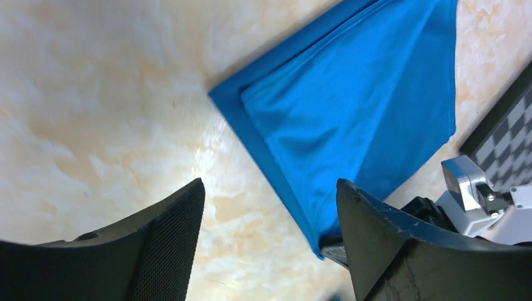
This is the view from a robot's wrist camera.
Which way is the cloth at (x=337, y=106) from the fingertips, left or right, and how far?
A. right 0.058 m
B. left 0.058 m
A
What's the along-axis gap between the gripper tips and the cloth?
A. 0.102 m
B. 0.051 m
C. 0.202 m
D. 0.401 m
A
